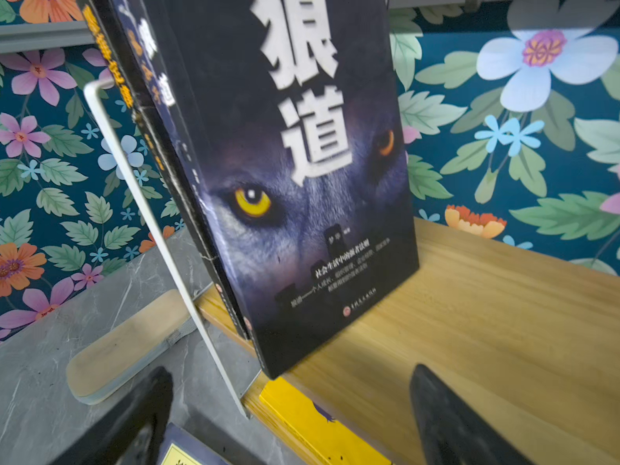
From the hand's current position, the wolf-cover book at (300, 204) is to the right.
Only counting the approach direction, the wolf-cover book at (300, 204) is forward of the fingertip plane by nine centimetres.
